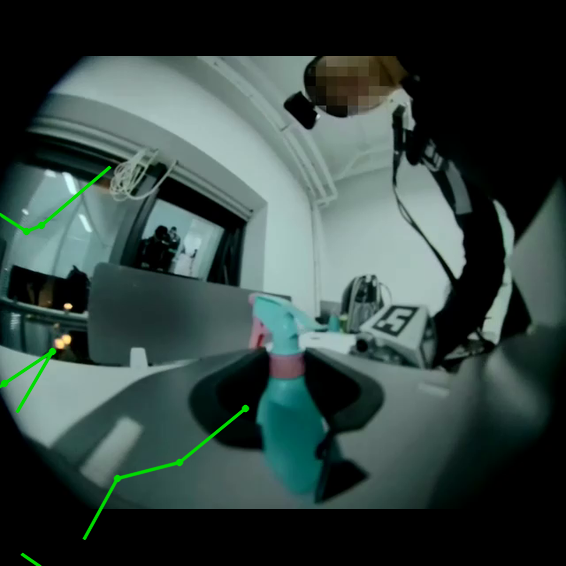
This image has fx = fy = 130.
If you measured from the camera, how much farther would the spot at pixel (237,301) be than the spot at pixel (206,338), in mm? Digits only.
104
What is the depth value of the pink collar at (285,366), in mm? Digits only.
88
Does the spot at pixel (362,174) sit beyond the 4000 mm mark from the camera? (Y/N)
N
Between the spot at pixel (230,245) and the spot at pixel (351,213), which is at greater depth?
spot at pixel (351,213)
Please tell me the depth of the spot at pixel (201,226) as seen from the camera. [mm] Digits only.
1030
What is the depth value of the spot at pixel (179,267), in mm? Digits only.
885
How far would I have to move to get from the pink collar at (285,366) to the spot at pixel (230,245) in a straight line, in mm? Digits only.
1158
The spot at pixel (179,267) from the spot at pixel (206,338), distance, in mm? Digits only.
831
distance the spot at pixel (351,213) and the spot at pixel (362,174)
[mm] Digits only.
1092
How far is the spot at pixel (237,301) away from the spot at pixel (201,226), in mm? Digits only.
983
